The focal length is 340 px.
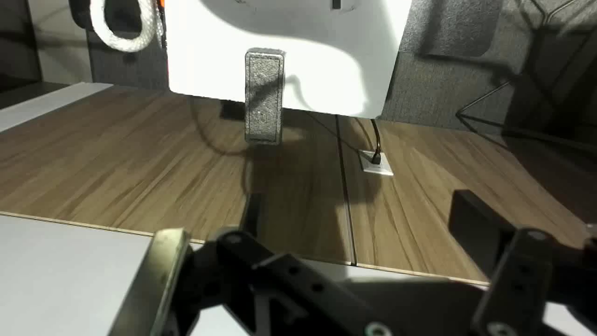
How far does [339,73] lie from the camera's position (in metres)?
0.445

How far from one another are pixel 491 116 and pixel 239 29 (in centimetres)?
121.0

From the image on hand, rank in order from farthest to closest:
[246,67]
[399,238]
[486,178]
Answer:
1. [486,178]
2. [399,238]
3. [246,67]

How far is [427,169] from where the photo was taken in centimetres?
96.8

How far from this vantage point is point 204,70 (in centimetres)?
46.4

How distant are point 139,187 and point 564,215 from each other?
0.987 metres

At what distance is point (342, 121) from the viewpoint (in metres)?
1.282

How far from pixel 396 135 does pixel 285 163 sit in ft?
1.600

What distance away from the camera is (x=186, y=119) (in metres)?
1.152

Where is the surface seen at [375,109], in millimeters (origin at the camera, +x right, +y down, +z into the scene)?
(104, -78, 460)

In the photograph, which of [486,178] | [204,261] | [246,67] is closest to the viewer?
[204,261]

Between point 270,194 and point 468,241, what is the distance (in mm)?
638

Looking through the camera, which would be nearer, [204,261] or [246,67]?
[204,261]

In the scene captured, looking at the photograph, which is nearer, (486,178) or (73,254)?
(73,254)

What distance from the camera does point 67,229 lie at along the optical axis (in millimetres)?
608

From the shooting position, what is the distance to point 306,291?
83mm

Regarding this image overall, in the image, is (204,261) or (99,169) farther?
(99,169)

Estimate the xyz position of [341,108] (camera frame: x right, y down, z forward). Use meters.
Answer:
(0.059, -0.081, 0.464)

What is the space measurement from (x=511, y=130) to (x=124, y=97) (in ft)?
4.932

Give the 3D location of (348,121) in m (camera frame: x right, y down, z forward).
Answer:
(0.191, -0.178, 1.290)

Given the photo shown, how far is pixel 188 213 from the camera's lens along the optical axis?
685mm

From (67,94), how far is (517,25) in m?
1.642

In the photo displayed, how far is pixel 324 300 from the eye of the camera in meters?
0.080
